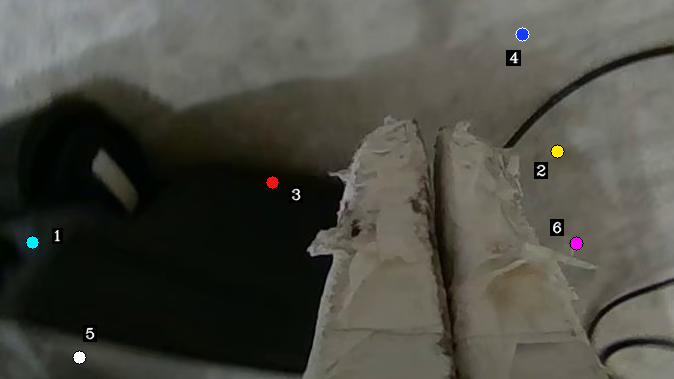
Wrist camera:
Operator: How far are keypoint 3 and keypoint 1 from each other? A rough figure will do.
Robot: 19 cm
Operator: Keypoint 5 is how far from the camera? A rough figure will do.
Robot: 34 cm
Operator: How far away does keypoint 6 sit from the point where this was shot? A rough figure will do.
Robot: 58 cm
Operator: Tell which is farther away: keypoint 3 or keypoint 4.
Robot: Keypoint 3
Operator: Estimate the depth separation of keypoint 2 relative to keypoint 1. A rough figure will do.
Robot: 13 cm
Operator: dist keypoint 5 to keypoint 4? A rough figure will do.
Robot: 33 cm
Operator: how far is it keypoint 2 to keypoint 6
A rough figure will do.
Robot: 11 cm
